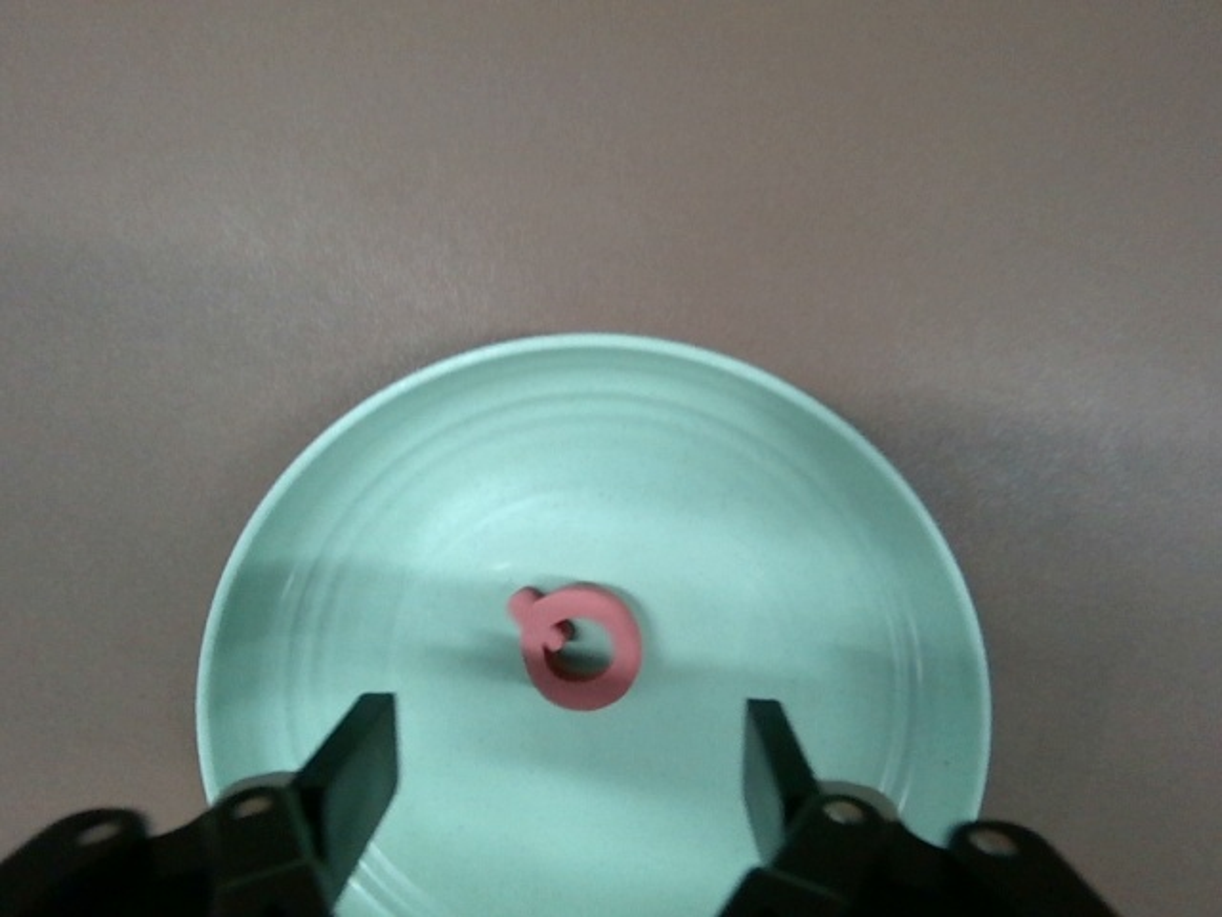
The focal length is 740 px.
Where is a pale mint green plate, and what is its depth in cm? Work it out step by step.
Location: (663, 472)
Opposite edges: (209, 625), (976, 625)
Span in pixels = 976 - 209 = 767 px
True span ≈ 18.9 cm
Distance = focal length · true span / span in pixels = 740 · 18.9 / 767 = 18.2 cm
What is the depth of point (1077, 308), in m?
0.200
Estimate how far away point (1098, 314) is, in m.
0.200
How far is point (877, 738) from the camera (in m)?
0.200
